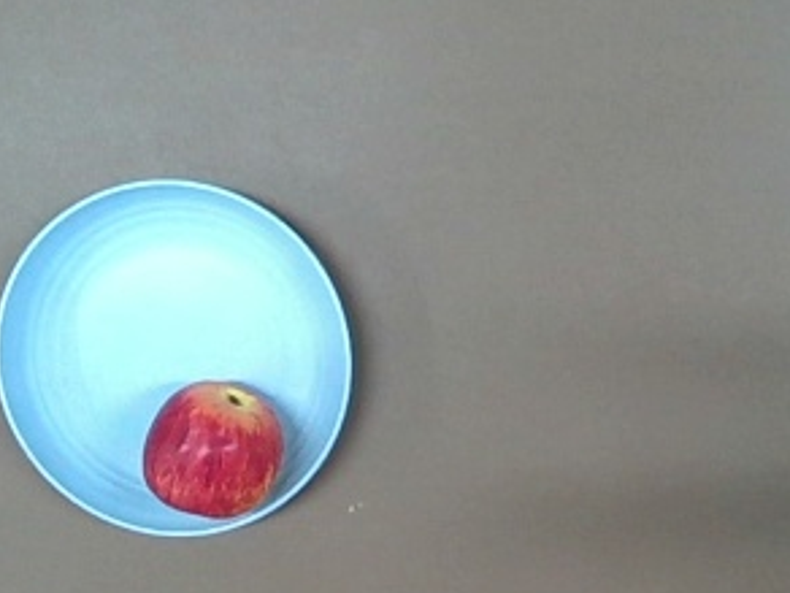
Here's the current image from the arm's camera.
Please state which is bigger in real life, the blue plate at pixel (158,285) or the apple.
the blue plate
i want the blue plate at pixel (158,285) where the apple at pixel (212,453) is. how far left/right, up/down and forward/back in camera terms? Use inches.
right by 1.6 inches, down by 3.7 inches, back by 1.7 inches
